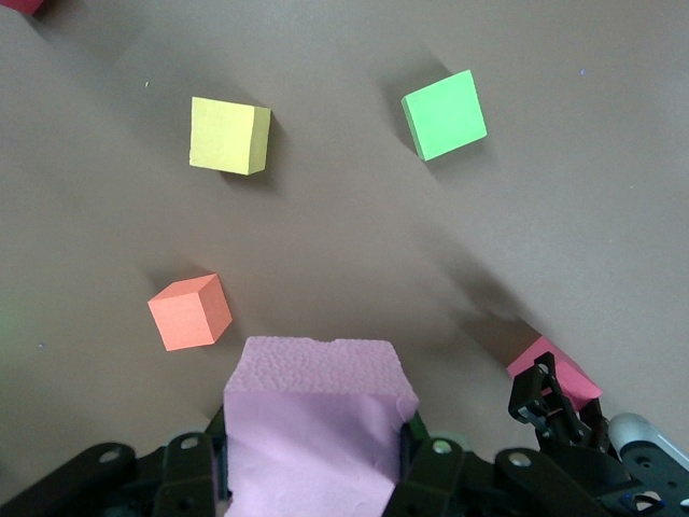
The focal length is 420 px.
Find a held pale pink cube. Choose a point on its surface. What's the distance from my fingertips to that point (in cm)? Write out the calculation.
Where the fingertips would meet: pixel (321, 420), depth: about 16.4 cm
Held pale pink cube: pixel (312, 416), depth: about 12.5 cm
Ahead = object depth - fingertip depth = 12.5 - 16.4 = -3.9 cm
Right of the fingertips: about 0.0 cm
Down from the fingertips: about -1.6 cm
Straight-line distance = sqrt(ahead^2 + right^2 + down^2) = sqrt((-3.9)^2 + 0.0^2 + (-1.6)^2) = 4.2 cm
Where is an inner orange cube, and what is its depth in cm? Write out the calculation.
Position in the image: (190, 310)
Edges: (156, 325), (226, 302)
Span in pixels = sqrt((226 - 156)^2 + (325 - 302)^2) = 74 px
Actual span: about 7.9 cm
Depth = focal length * actual span / span in pixels = 420 * 7.9 / 74 = 44.8 cm
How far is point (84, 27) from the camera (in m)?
0.431
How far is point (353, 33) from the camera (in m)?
0.413
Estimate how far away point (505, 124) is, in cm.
42.5
